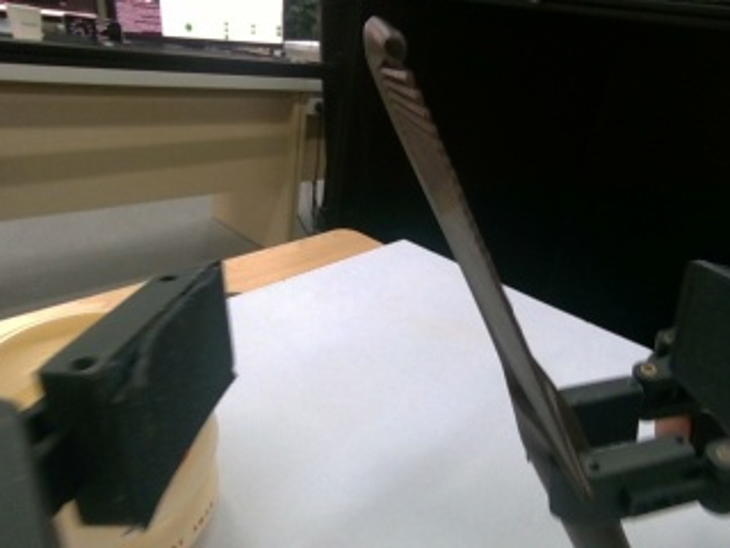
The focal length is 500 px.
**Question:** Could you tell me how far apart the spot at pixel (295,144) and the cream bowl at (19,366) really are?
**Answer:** About 1.751 m.

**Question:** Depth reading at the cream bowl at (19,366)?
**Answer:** About 0.229 m.

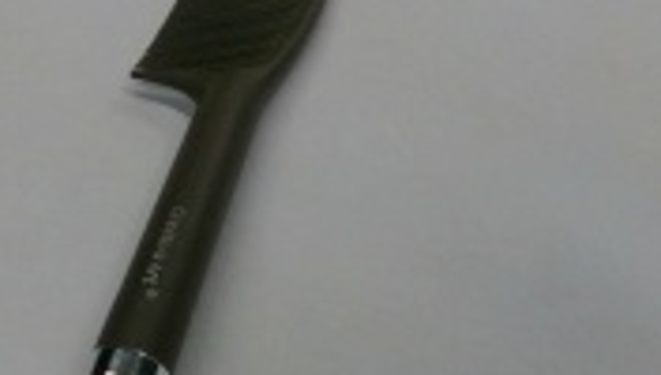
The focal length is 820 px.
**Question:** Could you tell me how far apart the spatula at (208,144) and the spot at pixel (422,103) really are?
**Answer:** About 0.074 m.

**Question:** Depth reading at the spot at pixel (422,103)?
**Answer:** About 0.262 m.

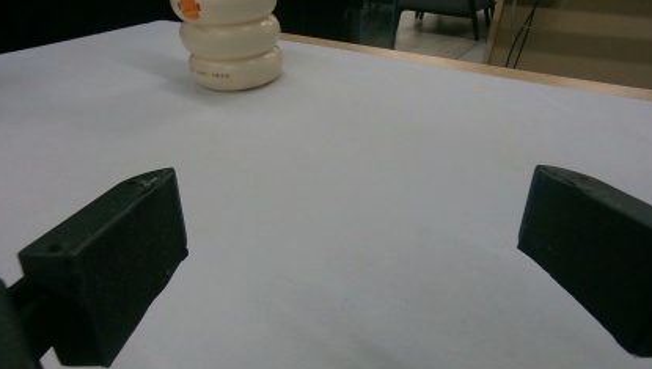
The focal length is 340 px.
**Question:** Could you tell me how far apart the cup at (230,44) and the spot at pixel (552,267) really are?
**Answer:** About 0.326 m.

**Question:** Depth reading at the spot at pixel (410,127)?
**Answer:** About 0.289 m.

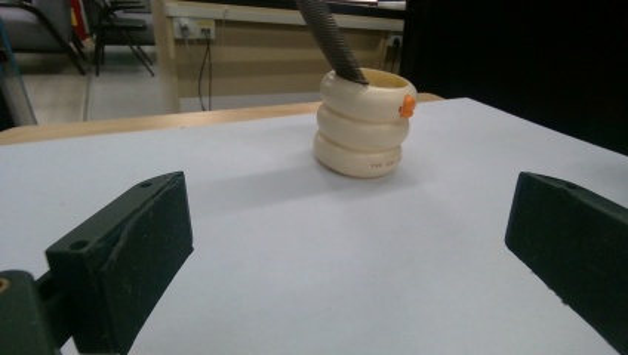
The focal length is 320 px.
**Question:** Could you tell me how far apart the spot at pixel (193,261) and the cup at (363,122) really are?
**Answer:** About 0.199 m.

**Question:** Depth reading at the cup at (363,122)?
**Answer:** About 0.319 m.

